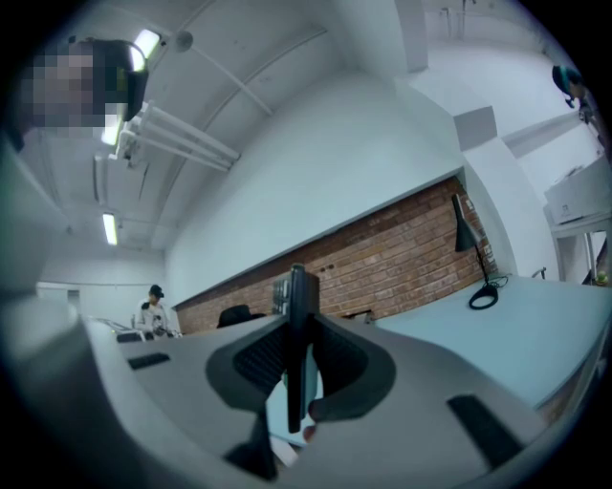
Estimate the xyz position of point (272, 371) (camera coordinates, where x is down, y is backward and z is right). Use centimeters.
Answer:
(7.9, -7.0, -2.2)

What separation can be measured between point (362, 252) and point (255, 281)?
1014mm

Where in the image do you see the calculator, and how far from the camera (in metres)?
(296, 314), 0.093 metres

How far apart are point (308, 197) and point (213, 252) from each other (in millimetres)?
1313

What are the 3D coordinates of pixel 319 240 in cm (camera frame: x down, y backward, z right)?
(-2.9, -104.8, 8.9)

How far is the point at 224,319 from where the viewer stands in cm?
100.1

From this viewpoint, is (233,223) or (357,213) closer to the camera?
(357,213)

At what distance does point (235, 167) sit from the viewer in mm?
1474

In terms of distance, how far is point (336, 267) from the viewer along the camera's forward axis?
0.974 m

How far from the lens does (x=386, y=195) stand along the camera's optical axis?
0.734m

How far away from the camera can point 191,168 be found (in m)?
1.582

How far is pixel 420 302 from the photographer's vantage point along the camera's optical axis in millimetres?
698

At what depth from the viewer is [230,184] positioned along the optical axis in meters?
1.473

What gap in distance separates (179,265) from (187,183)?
1546 mm

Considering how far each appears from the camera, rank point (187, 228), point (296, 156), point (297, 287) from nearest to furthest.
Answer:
point (297, 287) < point (296, 156) < point (187, 228)

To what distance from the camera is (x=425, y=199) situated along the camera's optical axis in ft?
2.397

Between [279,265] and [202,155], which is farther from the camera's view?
[202,155]

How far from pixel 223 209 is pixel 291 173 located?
0.958 meters
